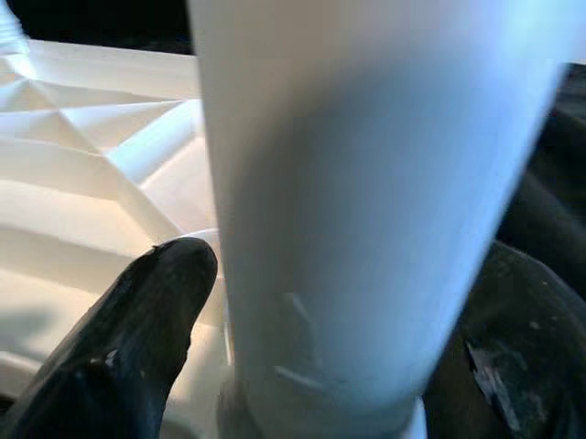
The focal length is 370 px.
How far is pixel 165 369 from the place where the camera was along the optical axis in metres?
0.071

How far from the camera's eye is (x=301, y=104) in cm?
5.9

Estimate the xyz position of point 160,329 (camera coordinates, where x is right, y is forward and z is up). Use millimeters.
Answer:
(-25, 69, -21)

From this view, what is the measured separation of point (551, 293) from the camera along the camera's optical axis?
0.062 metres

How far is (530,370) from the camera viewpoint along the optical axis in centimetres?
6.3

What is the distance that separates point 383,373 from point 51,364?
5.5 centimetres

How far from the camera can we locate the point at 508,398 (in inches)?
2.58

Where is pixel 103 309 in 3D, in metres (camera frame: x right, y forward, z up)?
(-0.034, 0.066, -0.017)

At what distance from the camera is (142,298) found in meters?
0.065

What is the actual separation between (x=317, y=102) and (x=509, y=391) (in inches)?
2.38

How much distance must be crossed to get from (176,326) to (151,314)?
10 mm

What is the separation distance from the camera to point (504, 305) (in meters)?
0.065

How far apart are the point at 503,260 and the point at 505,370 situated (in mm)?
20

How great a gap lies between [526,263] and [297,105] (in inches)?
2.05

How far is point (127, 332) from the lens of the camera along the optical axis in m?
0.063

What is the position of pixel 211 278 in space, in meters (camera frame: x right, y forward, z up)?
(-0.020, 0.090, -0.015)

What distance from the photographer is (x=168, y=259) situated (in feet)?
0.254

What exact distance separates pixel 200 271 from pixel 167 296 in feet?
0.050
